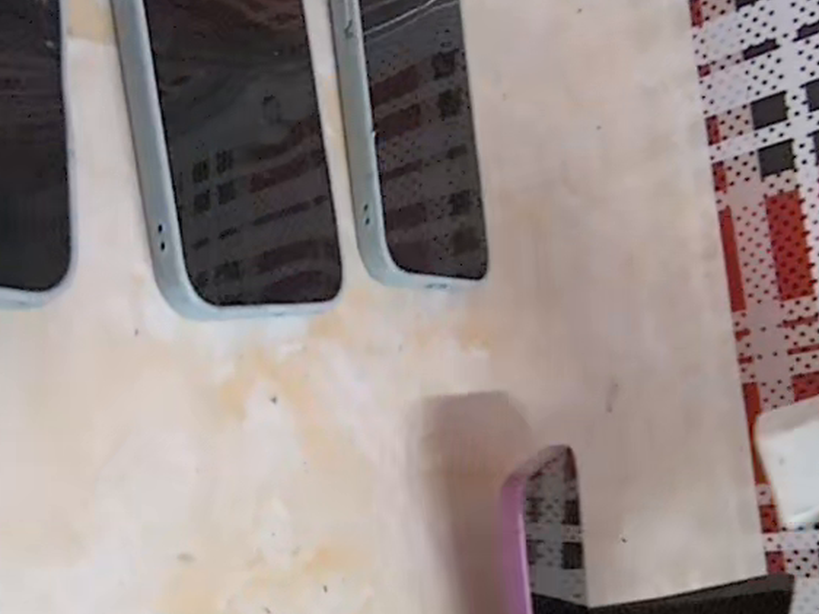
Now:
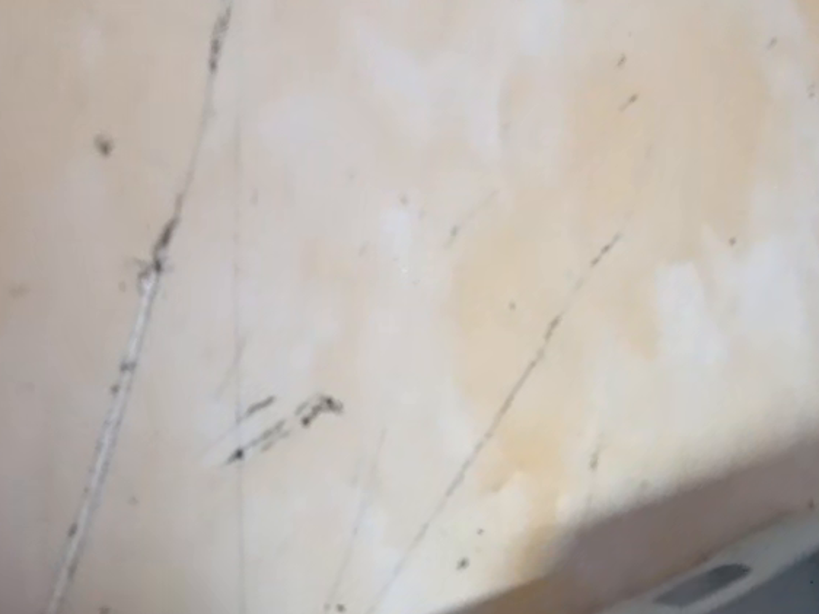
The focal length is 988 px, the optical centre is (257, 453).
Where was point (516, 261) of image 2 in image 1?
out of view
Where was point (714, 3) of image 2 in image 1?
out of view
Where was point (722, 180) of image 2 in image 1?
out of view
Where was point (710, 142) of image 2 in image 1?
out of view
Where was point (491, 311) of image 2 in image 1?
out of view
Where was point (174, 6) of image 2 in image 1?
out of view
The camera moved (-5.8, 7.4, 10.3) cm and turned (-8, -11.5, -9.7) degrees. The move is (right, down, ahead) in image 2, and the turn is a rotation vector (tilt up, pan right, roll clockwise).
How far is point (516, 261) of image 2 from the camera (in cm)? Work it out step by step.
In image 1: out of view, so can't triangulate
Depth: about 12.7 cm
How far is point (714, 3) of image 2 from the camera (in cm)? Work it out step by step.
In image 1: out of view, so can't triangulate
Depth: about 14.7 cm
